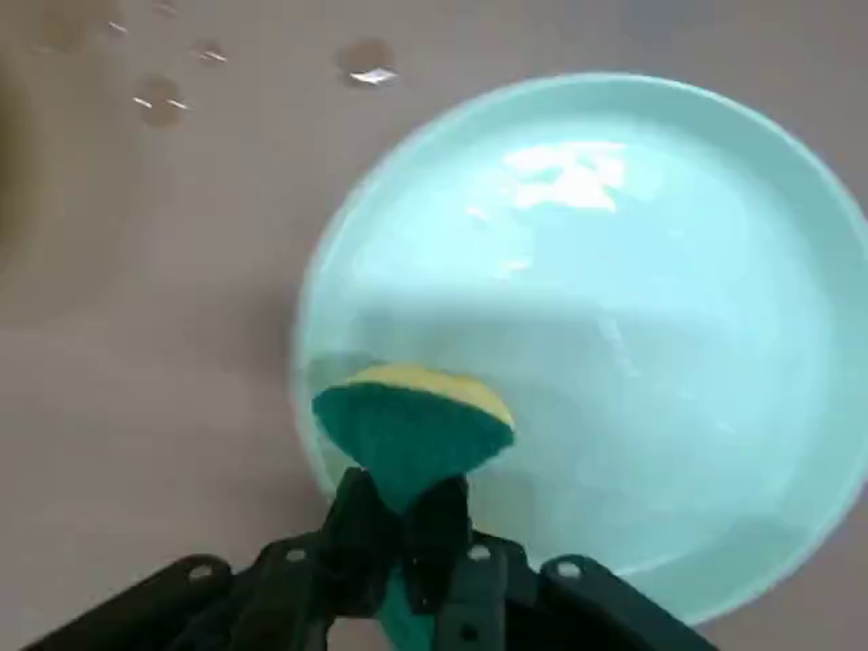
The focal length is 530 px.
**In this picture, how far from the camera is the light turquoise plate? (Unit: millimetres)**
Judging by eye, the light turquoise plate is 175 mm from the camera.

